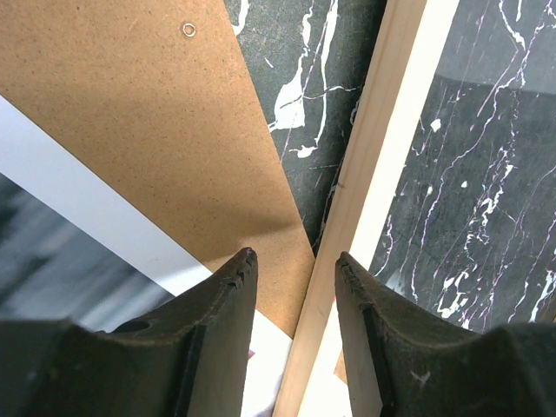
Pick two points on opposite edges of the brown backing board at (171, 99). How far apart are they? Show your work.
Real size ≈ 6.3 cm
Opposite edges: (104, 181), (231, 27)
Size in the image = sqrt((231 - 104)^2 + (181 - 27)^2) = 200 px
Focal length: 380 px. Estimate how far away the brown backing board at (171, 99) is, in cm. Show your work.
Distance = focal length * real size / size in the image = 380 * 6.3 / 200 = 12.0 cm
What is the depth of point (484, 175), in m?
0.217
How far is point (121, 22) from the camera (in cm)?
10.3
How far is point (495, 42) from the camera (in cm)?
17.6
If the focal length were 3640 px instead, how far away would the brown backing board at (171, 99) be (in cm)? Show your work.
Distance = focal length * real size / size in the image = 3640 * 6.3 / 200 = 114.7 cm
